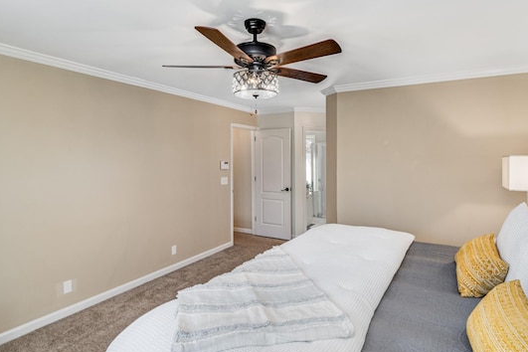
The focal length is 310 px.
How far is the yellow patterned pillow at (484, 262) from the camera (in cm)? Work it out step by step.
Edge pixels: (481, 235), (481, 297)
Actual size ≈ 32.8 cm
Size in the image = 297 - 235 = 62 px
Depth = focal length * actual size / size in the image = 310 * 32.8 / 62 = 164.0 cm
